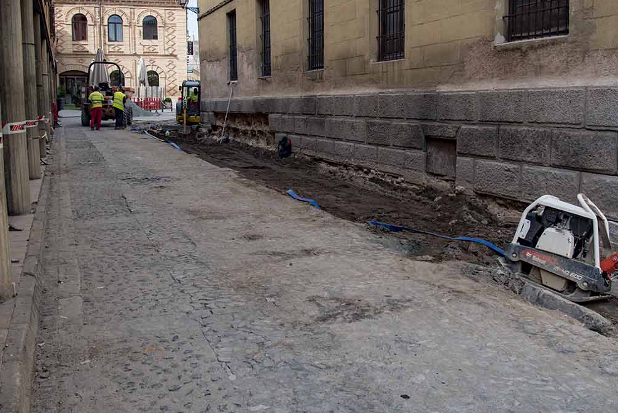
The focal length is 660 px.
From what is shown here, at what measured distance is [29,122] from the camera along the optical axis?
9.68m

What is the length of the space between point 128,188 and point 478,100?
5.48 metres

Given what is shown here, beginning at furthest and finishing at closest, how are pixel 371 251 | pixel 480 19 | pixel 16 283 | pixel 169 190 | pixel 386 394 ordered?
pixel 169 190
pixel 480 19
pixel 371 251
pixel 16 283
pixel 386 394

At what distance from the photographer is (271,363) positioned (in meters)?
3.79

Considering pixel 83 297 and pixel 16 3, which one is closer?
pixel 83 297

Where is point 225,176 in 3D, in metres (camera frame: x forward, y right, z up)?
(11.77, -1.48, 0.53)

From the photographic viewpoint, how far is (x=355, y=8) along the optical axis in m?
10.9

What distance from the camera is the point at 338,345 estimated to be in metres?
4.05

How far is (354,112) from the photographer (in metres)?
11.0

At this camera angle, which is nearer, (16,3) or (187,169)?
(16,3)

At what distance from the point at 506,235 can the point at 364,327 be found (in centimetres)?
334

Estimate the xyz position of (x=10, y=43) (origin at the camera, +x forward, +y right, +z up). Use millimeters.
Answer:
(7472, -3396, 1851)

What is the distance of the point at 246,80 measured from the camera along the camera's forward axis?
17092mm

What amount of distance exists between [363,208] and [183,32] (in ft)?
149

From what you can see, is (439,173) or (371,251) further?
(439,173)

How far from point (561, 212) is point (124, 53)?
49.0m

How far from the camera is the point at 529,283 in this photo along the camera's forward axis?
5.27 metres

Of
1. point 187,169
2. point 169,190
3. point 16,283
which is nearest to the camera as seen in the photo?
point 16,283

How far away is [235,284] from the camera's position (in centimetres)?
528

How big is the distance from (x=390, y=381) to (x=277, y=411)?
26.2 inches

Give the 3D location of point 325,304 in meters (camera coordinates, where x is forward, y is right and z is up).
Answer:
(4.81, 0.12, -0.71)

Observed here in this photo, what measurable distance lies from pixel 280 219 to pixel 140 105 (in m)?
38.9

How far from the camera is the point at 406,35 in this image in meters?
9.35
